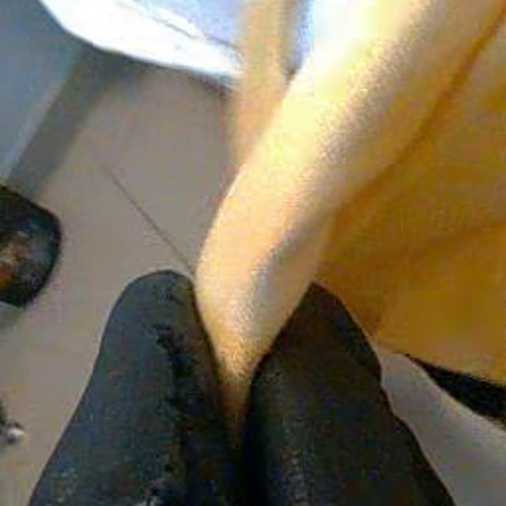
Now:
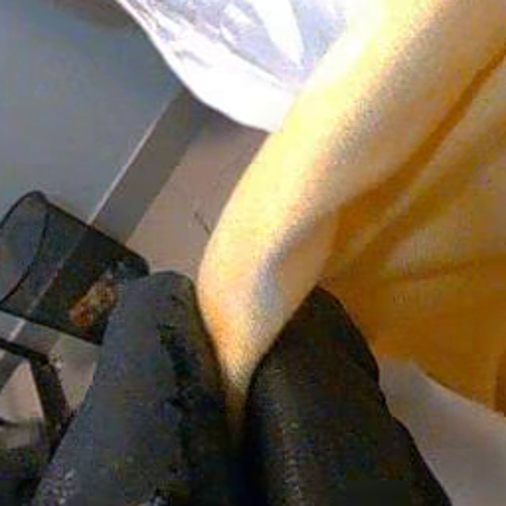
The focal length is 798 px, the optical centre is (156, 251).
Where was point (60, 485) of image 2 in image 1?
on the gripper
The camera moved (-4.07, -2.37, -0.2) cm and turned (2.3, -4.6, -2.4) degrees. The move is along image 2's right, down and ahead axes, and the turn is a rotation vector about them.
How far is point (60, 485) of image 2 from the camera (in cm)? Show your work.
In image 1: it moves with the camera, so can't triangulate
Depth by eye ≈ 6.2 cm
